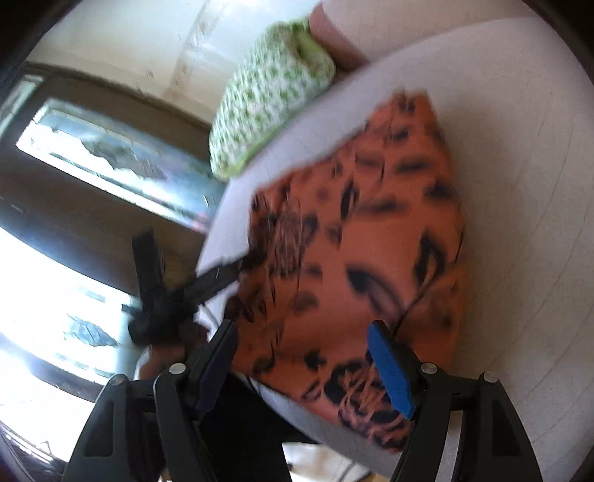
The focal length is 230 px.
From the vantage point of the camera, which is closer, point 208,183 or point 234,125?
point 234,125

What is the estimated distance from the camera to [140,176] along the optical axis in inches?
36.69

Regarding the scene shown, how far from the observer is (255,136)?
598 millimetres

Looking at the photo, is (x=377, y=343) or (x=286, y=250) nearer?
(x=377, y=343)

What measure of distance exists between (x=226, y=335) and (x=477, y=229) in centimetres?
16.5

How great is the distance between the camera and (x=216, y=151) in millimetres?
660

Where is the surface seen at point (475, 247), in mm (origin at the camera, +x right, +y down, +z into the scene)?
(117, 2, 117)

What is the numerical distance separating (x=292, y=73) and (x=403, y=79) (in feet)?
0.907

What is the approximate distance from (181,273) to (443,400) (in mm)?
1157

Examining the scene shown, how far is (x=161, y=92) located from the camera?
3.067 ft

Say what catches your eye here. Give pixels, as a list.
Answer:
- bright window (111, 156)

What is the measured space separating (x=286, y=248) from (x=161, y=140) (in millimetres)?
1164

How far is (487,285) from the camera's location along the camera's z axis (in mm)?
98

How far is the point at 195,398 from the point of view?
0.190ft

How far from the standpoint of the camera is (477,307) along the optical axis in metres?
0.098

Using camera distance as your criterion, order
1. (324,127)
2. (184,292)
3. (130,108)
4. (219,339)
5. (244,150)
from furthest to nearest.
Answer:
(130,108), (244,150), (324,127), (184,292), (219,339)

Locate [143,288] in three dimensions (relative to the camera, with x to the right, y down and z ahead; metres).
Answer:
(-0.134, 0.039, 0.163)

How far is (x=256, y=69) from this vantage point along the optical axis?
47.1 centimetres
